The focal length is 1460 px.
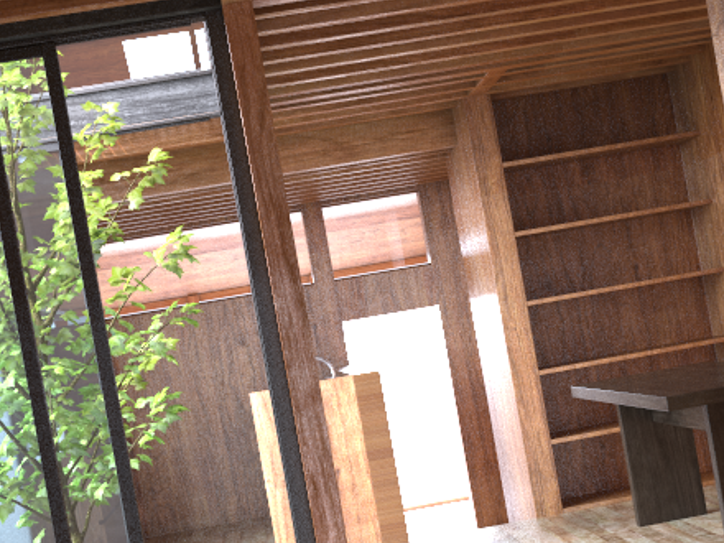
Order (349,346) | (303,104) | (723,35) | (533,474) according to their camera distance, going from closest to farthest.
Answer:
(723,35) → (303,104) → (533,474) → (349,346)

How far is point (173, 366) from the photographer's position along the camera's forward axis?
10.2 m

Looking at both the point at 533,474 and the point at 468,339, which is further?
the point at 468,339

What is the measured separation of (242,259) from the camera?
10.3 meters

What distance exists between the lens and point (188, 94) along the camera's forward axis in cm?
694

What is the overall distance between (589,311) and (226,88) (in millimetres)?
3868

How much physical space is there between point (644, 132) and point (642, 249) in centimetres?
67

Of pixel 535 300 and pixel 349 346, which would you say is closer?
pixel 535 300

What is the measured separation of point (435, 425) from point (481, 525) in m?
2.30

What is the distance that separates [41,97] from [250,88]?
69 cm

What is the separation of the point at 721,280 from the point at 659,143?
831mm

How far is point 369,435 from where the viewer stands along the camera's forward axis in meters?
7.76

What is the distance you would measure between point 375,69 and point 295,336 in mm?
2078

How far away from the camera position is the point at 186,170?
8181mm

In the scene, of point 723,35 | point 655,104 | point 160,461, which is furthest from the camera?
point 160,461

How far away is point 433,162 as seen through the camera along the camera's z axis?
9.08m

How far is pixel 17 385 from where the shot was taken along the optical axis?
15.7 feet

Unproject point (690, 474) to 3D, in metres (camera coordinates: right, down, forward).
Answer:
(1.58, 0.98, 6.94)

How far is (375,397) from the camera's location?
7.77 meters

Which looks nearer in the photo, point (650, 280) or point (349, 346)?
point (650, 280)

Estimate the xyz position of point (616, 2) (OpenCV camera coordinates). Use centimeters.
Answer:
(105, -111, 606)

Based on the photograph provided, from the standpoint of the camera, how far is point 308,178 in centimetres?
873

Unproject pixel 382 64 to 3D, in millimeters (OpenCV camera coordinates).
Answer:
(93, -916, 6538)
